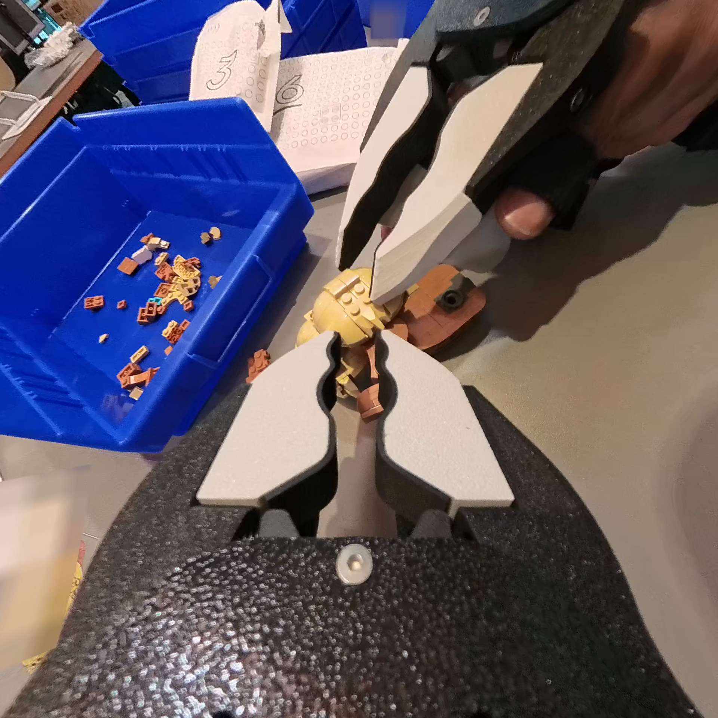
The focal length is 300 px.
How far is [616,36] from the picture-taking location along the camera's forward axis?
0.083m

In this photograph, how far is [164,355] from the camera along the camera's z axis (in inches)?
10.32

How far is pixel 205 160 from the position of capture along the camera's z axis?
237 millimetres

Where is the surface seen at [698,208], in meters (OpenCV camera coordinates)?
(0.189, -0.084, 0.167)

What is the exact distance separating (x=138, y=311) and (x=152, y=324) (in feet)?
0.108

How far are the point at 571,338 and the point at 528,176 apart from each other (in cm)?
9.3

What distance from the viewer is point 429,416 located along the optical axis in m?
0.083

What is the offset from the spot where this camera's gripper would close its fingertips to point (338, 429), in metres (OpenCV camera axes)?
(-0.012, 0.055, 0.044)

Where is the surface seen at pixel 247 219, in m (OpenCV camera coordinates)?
(-0.104, -0.130, 0.281)

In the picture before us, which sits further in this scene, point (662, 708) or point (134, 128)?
point (134, 128)

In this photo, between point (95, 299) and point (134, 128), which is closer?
point (134, 128)

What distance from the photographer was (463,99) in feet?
0.364

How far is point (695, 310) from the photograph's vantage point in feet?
0.489

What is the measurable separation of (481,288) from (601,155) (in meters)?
0.080

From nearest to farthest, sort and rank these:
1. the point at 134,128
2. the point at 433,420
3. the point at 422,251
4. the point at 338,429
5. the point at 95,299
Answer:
1. the point at 433,420
2. the point at 422,251
3. the point at 338,429
4. the point at 134,128
5. the point at 95,299

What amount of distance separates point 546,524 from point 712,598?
0.399 feet

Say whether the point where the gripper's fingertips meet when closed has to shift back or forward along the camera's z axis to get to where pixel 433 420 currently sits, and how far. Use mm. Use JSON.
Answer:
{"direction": "back", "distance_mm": 62}

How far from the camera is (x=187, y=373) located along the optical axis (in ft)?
0.614

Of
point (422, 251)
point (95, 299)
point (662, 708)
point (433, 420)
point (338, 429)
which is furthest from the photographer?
point (95, 299)

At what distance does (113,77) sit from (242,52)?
1.894 meters

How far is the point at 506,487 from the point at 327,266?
21.5cm

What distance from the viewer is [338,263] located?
0.524 feet

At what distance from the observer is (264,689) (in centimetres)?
3.8

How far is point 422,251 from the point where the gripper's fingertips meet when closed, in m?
0.048

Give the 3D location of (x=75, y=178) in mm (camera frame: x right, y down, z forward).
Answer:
(-299, -190, 317)

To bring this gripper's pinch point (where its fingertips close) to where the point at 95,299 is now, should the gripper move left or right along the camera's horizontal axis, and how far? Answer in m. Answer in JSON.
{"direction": "left", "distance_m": 0.284}
